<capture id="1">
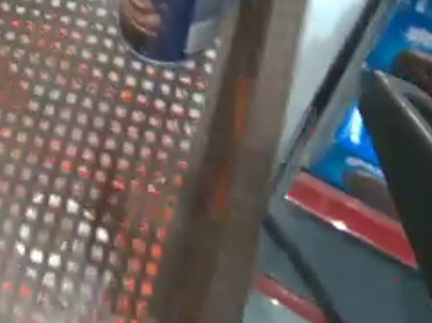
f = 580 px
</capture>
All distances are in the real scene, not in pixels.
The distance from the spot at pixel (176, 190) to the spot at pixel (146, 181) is 18 mm.
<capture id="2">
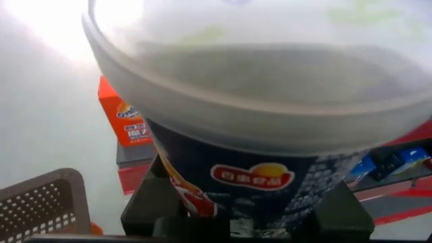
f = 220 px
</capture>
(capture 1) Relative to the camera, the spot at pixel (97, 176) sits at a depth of 342 mm.
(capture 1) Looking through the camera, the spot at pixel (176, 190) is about 341 mm away.
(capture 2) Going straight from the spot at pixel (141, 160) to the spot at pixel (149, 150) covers 17 mm.
